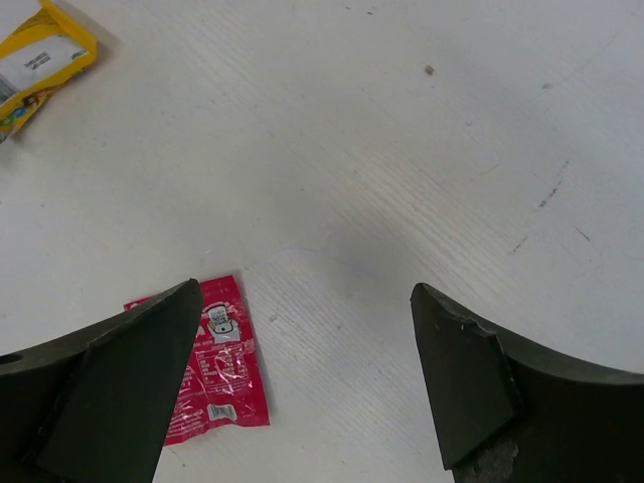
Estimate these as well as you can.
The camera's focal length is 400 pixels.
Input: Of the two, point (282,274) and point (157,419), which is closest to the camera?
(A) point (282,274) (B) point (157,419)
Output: (B)
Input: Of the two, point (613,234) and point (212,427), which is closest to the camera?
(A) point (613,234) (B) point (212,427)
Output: (A)
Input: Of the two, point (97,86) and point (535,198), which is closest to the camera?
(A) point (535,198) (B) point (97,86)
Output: (A)
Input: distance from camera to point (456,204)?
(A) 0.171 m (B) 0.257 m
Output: (B)
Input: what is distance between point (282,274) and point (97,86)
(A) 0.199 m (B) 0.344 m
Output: (A)
